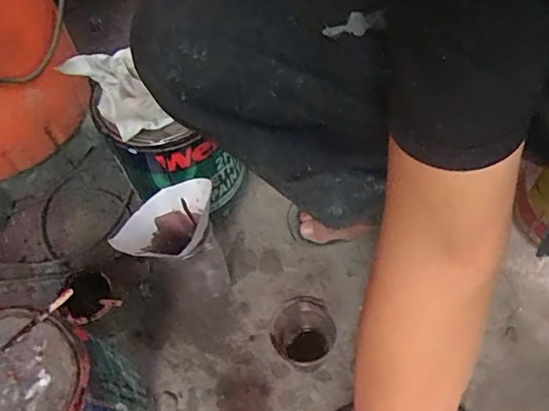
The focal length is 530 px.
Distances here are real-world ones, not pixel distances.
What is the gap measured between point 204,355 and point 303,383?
132 mm

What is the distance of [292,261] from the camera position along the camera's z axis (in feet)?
2.392

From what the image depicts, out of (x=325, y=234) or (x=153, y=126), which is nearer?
(x=153, y=126)

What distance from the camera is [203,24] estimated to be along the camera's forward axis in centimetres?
34.1

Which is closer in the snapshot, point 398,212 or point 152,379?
point 398,212

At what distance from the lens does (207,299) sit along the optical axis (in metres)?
0.714

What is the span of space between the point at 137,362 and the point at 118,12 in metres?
0.692

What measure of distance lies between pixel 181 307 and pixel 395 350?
0.429 m

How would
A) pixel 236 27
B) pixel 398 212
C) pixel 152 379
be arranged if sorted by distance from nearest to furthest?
pixel 398 212 → pixel 236 27 → pixel 152 379

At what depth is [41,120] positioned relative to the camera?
73.6 centimetres

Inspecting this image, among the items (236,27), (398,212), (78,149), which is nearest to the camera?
(398,212)

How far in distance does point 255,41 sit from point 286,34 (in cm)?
2.1

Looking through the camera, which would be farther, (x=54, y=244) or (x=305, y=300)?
(x=54, y=244)

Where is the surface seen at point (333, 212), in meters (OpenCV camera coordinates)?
(0.072, 0.009, 0.637)

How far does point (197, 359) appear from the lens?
67.8cm

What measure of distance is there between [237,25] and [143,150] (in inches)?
11.14

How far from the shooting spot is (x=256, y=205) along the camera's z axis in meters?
0.790

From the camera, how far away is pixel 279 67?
1.168 feet

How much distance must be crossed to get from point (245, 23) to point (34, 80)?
441 mm

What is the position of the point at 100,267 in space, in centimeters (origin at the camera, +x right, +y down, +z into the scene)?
(-23.4, 8.4, 71.9)

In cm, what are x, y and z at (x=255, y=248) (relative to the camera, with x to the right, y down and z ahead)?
(-2.6, 6.1, 74.6)

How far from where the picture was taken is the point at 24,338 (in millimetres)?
506

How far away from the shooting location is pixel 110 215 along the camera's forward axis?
0.807 metres
